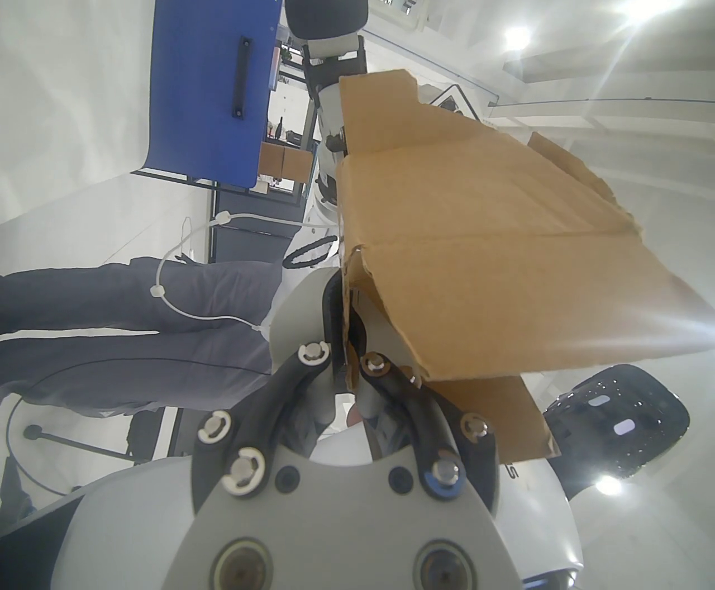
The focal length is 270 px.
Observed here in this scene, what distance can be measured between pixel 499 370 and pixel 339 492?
5.0 cm

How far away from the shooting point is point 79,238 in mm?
1278

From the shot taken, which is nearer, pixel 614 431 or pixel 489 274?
pixel 489 274

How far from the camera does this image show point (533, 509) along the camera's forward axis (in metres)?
0.28

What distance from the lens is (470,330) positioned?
0.253 ft

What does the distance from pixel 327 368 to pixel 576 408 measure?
1.871 ft

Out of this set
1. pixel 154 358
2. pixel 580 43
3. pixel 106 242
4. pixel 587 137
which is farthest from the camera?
pixel 587 137

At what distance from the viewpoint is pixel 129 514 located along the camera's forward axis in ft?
0.91

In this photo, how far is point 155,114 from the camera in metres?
0.46

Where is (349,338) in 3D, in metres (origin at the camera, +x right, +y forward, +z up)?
(0.001, 0.116, -0.019)

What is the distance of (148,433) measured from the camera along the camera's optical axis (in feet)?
4.13

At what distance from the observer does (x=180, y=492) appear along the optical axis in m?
0.30

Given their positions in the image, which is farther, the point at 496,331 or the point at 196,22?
the point at 196,22

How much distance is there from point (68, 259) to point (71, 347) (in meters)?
0.89

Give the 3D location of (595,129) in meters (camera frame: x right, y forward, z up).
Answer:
(3.949, 3.907, 2.627)

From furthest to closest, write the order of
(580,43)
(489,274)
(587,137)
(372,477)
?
1. (587,137)
2. (580,43)
3. (489,274)
4. (372,477)

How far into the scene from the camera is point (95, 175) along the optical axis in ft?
1.02

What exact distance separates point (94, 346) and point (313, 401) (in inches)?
35.66

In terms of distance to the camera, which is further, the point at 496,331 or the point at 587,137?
the point at 587,137

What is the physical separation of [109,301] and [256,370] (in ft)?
1.48

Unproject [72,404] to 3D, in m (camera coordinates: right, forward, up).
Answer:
(-0.692, 0.625, -0.276)

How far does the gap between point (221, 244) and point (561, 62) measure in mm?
6184

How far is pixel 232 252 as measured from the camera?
429.2 centimetres
